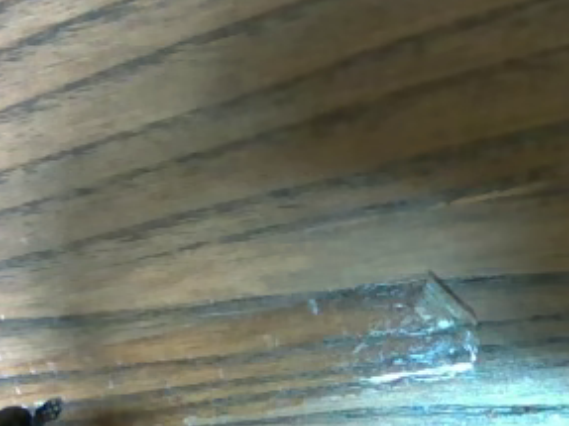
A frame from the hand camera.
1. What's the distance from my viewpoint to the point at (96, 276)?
Around 110 mm
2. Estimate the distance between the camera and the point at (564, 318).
Around 89 mm
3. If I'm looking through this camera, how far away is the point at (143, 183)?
Around 102 mm
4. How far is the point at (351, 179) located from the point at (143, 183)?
Around 32 mm
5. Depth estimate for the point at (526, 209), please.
Around 85 mm
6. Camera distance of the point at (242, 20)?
Around 89 mm
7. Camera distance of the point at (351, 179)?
Around 92 mm
